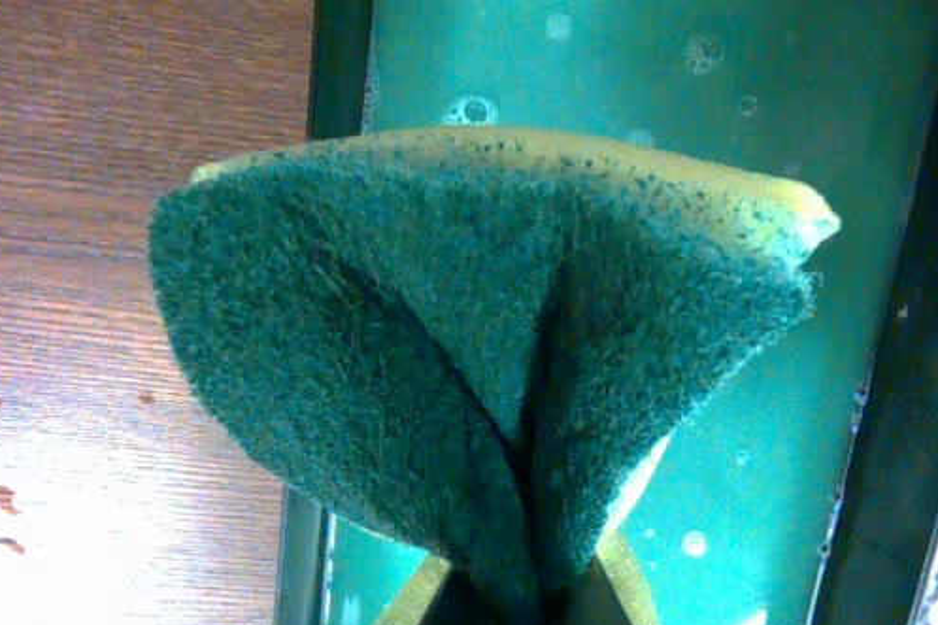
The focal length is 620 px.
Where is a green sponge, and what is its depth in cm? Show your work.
Location: (465, 301)
Edges: (289, 481), (590, 138)
Apparent size = sqrt((590 - 289)^2 + (481 - 138)^2) = 456 px
Physical size ≈ 5.3 cm
Depth = focal length * physical size / apparent size = 620 * 5.3 / 456 = 7.2 cm
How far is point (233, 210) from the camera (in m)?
0.064
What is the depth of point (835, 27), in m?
0.185
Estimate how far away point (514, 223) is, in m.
0.064
